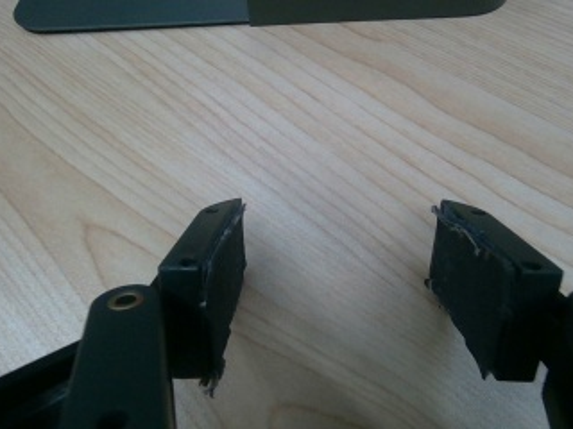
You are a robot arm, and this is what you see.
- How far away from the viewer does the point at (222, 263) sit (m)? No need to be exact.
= 0.08
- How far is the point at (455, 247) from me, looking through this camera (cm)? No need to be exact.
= 8
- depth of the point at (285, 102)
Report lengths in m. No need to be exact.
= 0.14
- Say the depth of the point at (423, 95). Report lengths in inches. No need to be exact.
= 6
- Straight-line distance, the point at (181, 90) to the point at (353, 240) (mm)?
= 87
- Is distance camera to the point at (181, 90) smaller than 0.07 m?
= No
